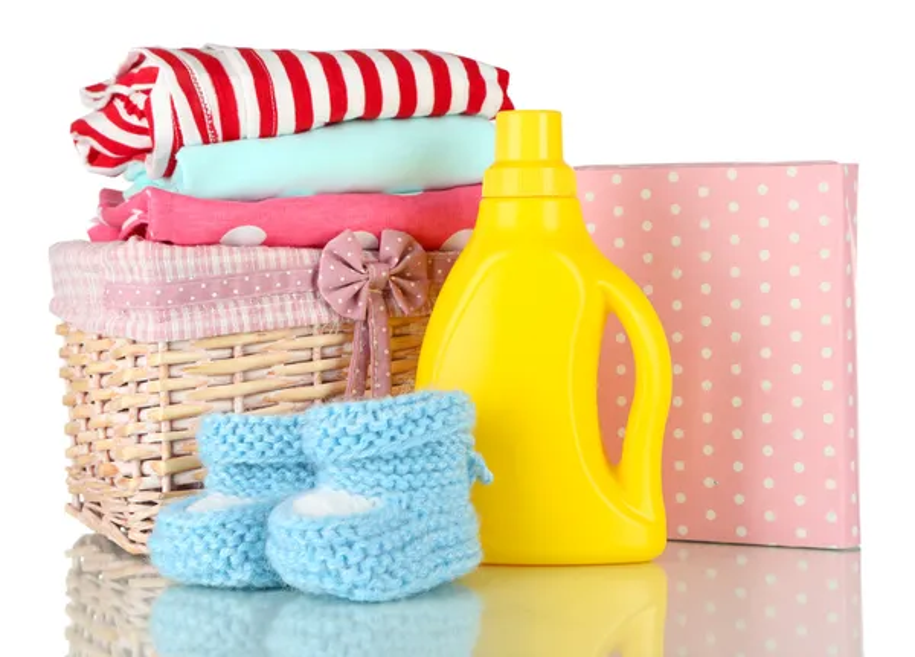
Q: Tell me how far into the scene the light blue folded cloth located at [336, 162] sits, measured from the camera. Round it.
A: 163 cm
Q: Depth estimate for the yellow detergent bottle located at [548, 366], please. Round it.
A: 151 cm
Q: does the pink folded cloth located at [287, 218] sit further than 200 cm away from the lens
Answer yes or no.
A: No
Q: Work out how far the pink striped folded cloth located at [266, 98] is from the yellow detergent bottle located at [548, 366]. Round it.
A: 25 cm
